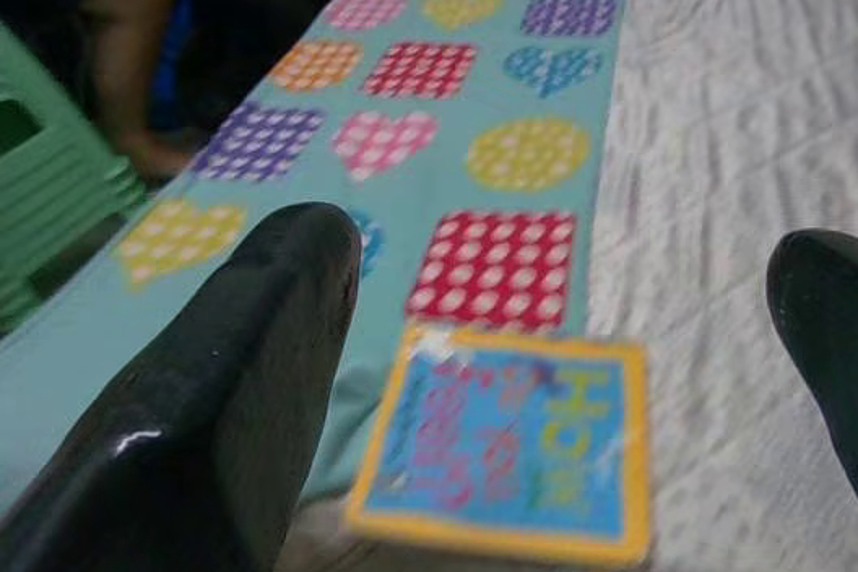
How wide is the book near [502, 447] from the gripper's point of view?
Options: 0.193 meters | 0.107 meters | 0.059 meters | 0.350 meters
0.193 meters
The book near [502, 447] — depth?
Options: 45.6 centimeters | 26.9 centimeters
45.6 centimeters
